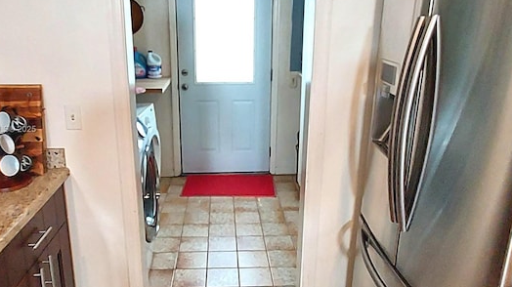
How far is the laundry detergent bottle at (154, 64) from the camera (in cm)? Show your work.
Edge pixels: (151, 50), (151, 78)
Real span ≈ 25.4 cm
Span in the image = 78 − 50 = 28 px
Focal length ≈ 410 px
Distance from the camera = focal length × real span ÷ span in the image = 410 × 25.4 ÷ 28 = 371.9 cm
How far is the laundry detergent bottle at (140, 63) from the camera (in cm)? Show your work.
Edge pixels: (135, 48), (137, 78)
Real span ≈ 27.7 cm
Span in the image = √((137 − 135)² + (78 − 48)²) = 30 px
Distance from the camera = focal length × real span ÷ span in the image = 410 × 27.7 ÷ 30 = 378.6 cm
